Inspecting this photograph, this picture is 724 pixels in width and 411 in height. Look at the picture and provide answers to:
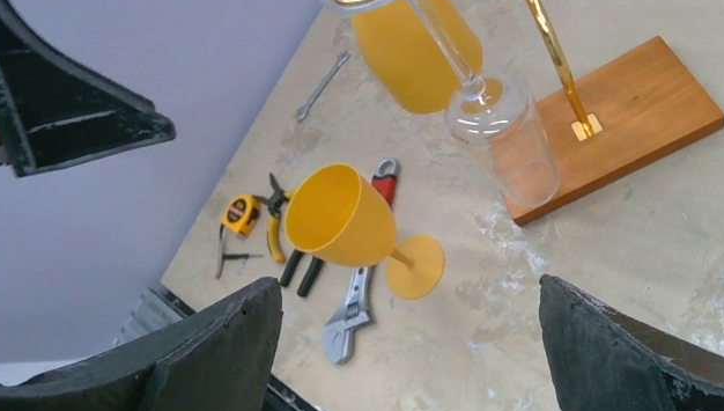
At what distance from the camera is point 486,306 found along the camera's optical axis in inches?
19.51

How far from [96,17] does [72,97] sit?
49.3 centimetres

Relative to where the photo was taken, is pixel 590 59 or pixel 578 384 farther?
pixel 590 59

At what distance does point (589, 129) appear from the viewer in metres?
0.483

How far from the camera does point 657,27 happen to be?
50.8 centimetres

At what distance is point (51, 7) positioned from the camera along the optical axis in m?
0.673

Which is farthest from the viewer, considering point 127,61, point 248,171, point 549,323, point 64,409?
point 248,171

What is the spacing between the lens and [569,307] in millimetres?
115

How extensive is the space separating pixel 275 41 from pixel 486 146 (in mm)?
660

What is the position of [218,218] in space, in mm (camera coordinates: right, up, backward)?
(-226, -20, -825)

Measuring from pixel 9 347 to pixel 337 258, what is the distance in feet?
1.878

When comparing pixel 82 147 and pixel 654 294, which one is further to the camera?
pixel 654 294

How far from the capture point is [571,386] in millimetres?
113

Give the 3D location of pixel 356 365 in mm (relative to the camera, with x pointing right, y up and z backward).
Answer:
(-4, -175, -557)

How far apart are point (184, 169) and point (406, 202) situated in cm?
41.3

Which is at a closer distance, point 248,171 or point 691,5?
point 691,5

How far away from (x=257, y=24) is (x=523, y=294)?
0.638m

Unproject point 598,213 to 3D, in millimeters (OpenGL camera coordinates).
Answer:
(229, -8, -464)

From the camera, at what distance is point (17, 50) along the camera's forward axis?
274 millimetres

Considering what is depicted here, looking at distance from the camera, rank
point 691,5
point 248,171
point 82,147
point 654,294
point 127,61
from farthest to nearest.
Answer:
point 248,171 > point 127,61 > point 691,5 > point 654,294 > point 82,147

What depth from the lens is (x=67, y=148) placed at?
0.988 feet

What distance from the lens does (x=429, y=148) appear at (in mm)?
626

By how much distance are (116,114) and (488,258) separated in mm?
361
